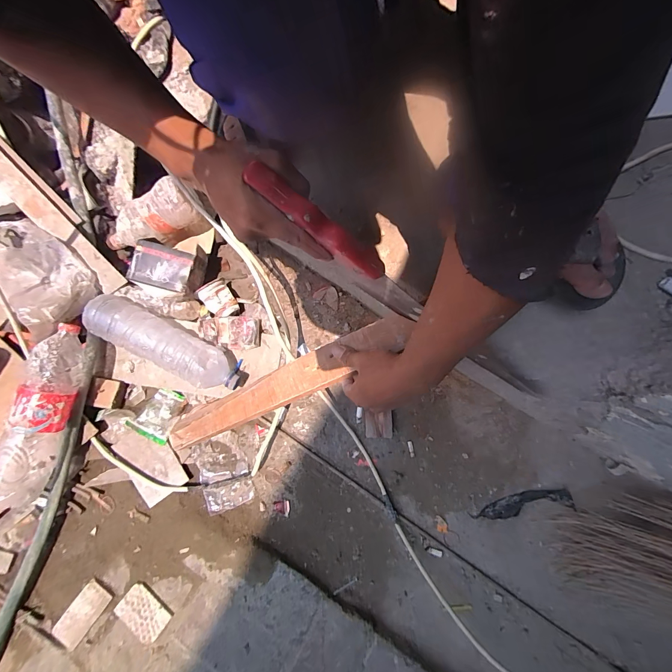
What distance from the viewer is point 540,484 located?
670mm

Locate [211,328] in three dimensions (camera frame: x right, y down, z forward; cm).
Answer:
(-26.0, -1.6, 69.9)

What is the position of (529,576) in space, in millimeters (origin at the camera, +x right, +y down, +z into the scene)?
(369, 457, 640)

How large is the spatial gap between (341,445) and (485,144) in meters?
0.613

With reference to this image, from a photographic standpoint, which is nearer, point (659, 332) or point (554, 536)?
point (659, 332)

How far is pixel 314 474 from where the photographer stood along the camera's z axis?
68.9 centimetres

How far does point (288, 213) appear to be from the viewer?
322mm

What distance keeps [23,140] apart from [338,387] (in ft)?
2.630

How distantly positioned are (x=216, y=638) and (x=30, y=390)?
1.820 feet

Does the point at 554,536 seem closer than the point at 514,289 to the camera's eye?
No

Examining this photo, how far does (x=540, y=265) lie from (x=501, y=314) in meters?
0.047

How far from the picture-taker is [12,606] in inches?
24.07

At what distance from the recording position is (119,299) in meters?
0.673

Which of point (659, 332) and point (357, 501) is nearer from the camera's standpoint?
point (659, 332)

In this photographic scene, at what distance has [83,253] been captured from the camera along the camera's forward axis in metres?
0.665

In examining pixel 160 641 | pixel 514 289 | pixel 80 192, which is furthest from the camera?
pixel 80 192

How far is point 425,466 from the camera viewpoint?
2.251 feet

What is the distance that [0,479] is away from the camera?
1.869 ft

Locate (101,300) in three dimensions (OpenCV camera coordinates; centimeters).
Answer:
(-45.6, -7.0, 65.4)

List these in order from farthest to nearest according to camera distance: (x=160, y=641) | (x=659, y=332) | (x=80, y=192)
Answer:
(x=80, y=192) > (x=160, y=641) > (x=659, y=332)

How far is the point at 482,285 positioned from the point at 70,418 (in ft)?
2.470

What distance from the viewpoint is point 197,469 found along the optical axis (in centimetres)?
69.5

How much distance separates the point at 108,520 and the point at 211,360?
0.380m
